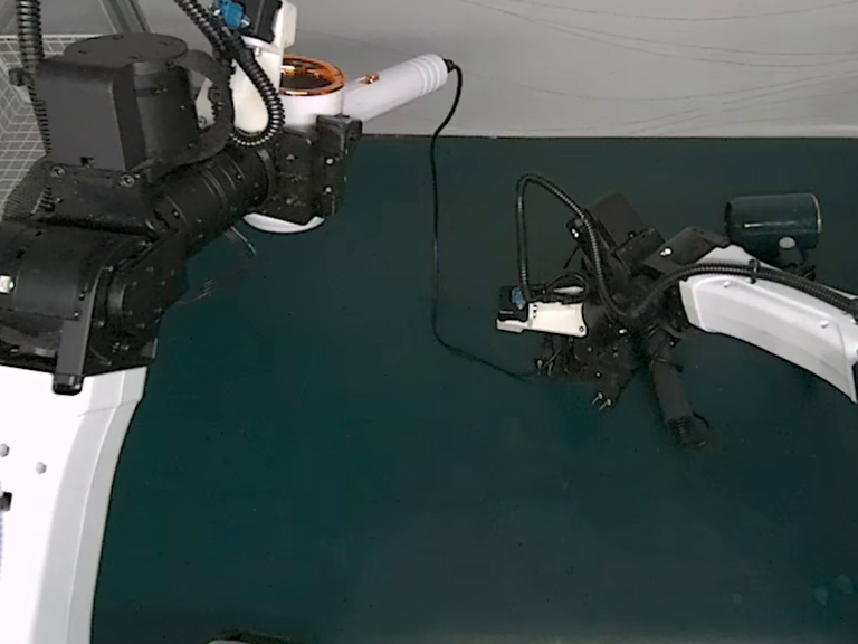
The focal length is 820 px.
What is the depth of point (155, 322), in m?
0.411
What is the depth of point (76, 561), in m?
0.382
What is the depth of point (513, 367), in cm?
99.3
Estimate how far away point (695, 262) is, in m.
0.692
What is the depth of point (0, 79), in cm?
79.9
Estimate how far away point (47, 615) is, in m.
0.365
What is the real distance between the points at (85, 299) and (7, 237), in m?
0.056
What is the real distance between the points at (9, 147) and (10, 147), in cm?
0.1
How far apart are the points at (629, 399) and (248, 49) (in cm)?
65.0
